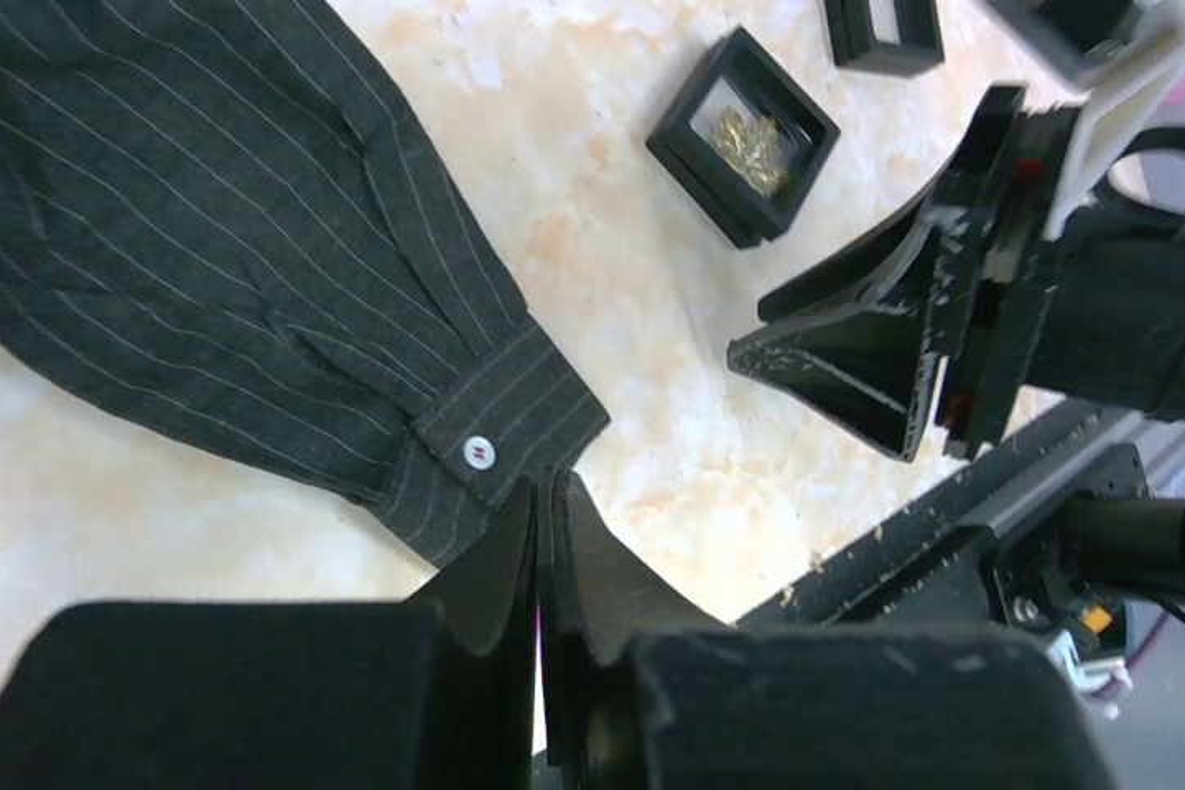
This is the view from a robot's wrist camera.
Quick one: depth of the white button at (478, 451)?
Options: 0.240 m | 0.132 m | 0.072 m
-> 0.240 m
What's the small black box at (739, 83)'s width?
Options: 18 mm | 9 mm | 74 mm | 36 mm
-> 74 mm
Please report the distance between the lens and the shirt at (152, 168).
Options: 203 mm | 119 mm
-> 203 mm
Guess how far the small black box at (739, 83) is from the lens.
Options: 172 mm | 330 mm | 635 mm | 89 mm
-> 330 mm
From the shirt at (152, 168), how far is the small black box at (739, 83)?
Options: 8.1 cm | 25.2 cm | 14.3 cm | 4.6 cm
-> 25.2 cm
